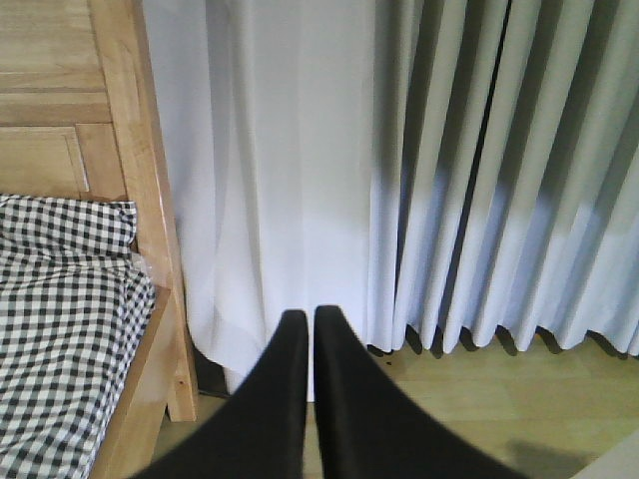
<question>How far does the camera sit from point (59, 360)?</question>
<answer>The camera sees point (59, 360) at a depth of 65.7 cm.</answer>
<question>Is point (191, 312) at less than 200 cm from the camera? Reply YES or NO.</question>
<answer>YES</answer>
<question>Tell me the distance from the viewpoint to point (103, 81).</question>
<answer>Measured from the camera, point (103, 81) is 80.1 cm away.</answer>
